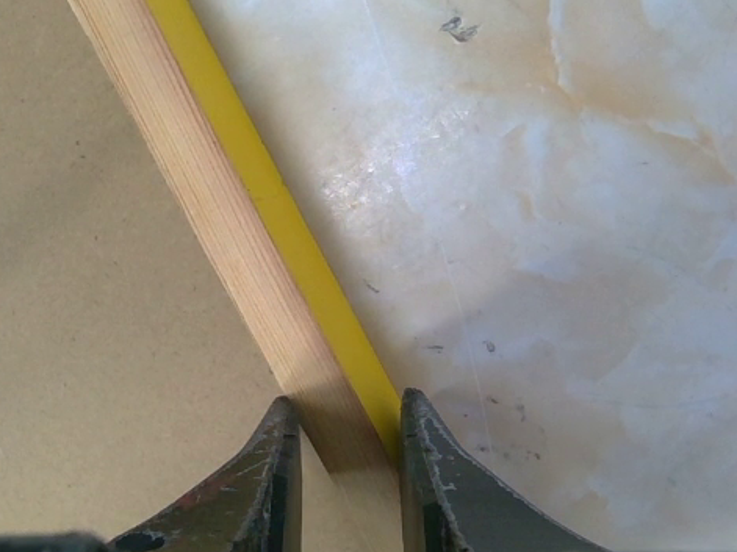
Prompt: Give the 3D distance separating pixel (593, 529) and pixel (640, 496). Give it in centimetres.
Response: 1.3 centimetres.

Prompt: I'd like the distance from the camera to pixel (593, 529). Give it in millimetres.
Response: 148 millimetres.

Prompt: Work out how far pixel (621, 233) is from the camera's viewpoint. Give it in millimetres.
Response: 135 millimetres.

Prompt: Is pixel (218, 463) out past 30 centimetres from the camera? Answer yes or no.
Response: No.

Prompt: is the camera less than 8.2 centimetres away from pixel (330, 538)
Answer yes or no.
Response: No.

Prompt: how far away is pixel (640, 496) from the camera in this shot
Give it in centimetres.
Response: 14.4 centimetres.

